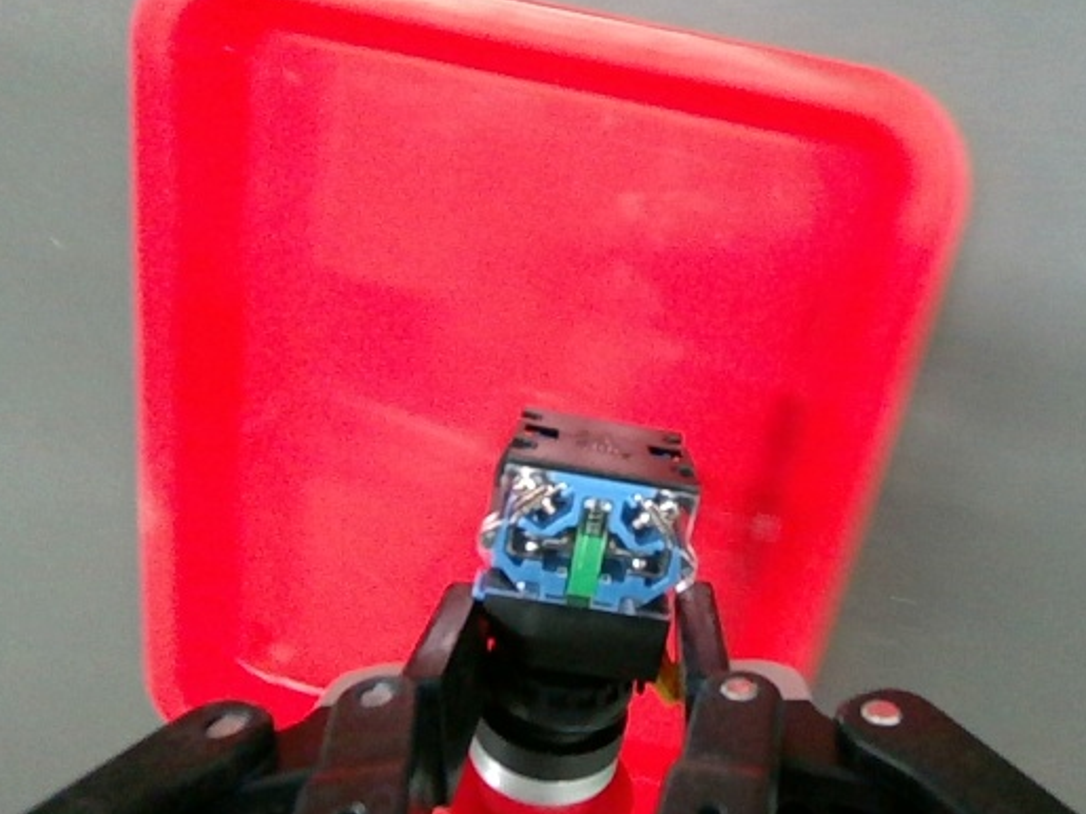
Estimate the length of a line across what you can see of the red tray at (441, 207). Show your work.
Physical span: about 27.6 cm
Opposite edges: (140, 332), (924, 332)
Span in pixels = 924 - 140 = 784 px
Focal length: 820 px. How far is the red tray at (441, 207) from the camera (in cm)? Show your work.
Distance from the camera = focal length * physical span / span in pixels = 820 * 27.6 / 784 = 28.9 cm
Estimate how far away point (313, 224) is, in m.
0.303
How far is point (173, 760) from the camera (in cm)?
10.2
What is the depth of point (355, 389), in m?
0.323
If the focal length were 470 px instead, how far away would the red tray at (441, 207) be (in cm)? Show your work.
Distance from the camera = focal length * physical span / span in pixels = 470 * 27.6 / 784 = 16.5 cm
